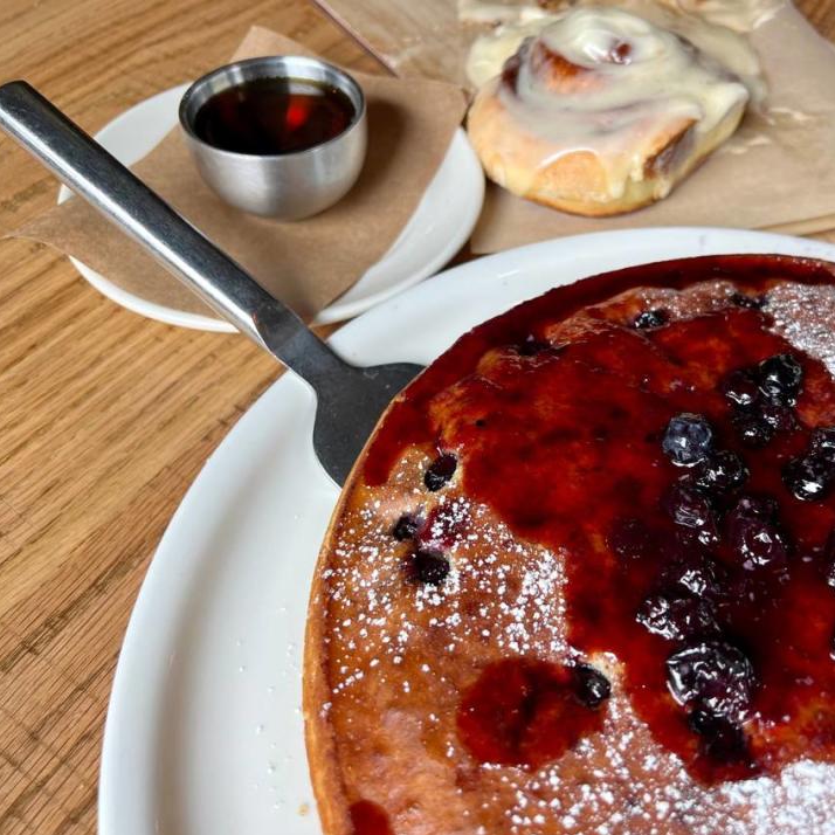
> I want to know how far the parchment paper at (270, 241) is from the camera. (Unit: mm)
Roughly 558 millimetres.
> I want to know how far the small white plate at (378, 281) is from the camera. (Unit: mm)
Roughly 548 millimetres.
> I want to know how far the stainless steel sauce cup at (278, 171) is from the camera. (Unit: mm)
Roughly 541 millimetres.
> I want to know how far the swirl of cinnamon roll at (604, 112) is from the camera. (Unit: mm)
Roughly 585 millimetres.
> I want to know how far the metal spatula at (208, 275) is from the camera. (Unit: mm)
Roughly 487 millimetres.
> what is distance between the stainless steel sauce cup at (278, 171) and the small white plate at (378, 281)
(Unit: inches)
Roughly 2 inches.
